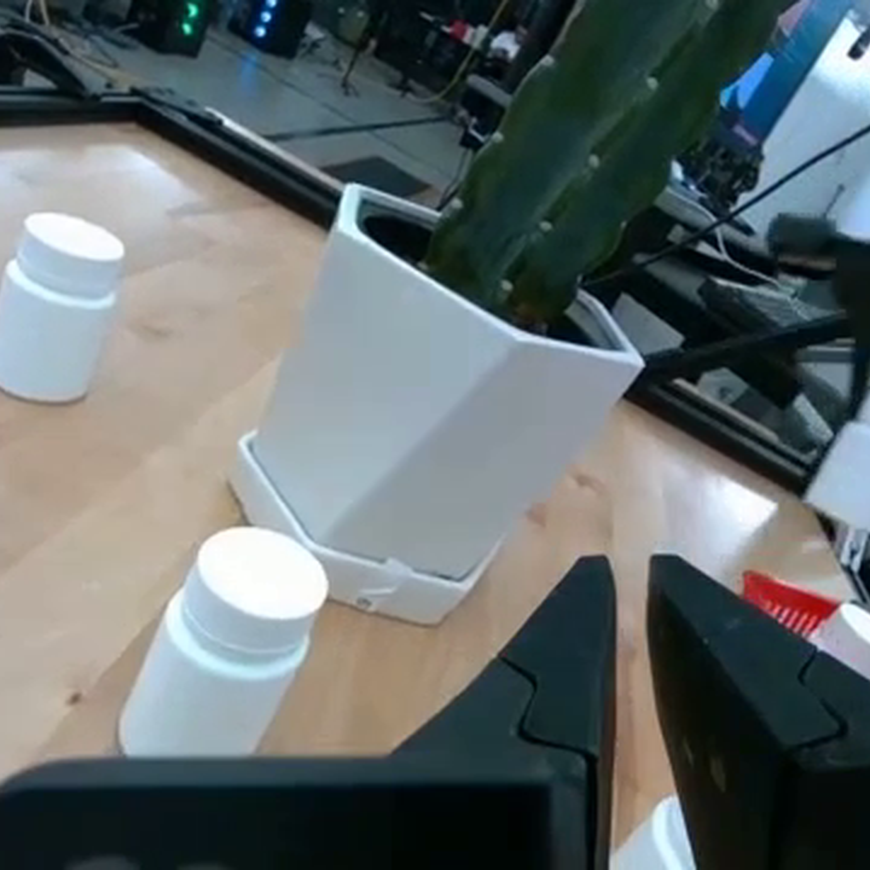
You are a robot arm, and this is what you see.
If a hand at the photo's centre reaches for the white-capped bottle at pixel (233,639), does it go left or right?
Left.
Imagine arms parked at each side of the frame. Which arm, right or left, would need to stretch less to reach the green cactus at pixel (586,85)?
Right.
Of the two sideways gaps around the white-capped bottle at pixel (233,639), is the gap to the left border the smaller one?
Yes.
To grab the green cactus at pixel (586,85) from the side while staying clear of the round cap at pixel (252,595), approach from its right or left side, camera's view?
Right.
If the image is revealed gradually from the bottom up, which of the green cactus at pixel (586,85) or the white-capped bottle at pixel (233,639) appears first?
The white-capped bottle.
